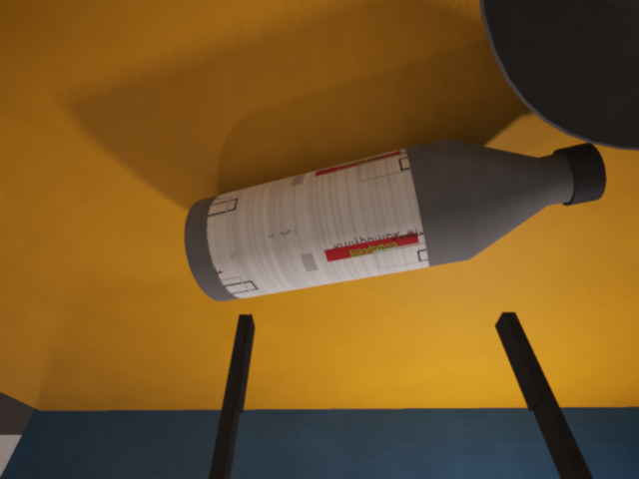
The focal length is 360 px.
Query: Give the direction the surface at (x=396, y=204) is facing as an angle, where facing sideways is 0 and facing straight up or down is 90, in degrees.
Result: 39
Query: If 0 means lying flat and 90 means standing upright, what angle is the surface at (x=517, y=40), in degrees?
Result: 52
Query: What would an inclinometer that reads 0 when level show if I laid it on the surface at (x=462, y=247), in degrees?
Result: 1
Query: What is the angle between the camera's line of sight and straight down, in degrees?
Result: 48
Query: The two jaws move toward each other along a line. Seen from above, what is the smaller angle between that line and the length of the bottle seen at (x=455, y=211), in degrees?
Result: 17
